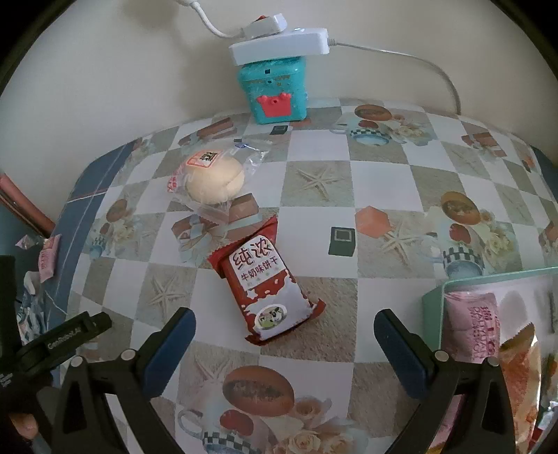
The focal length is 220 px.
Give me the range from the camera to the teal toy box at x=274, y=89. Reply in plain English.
Roughly 20.4 cm from the viewpoint.
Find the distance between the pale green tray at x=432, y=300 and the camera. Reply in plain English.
Estimated at 11.5 cm.
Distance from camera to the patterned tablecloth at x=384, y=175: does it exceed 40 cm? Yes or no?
no
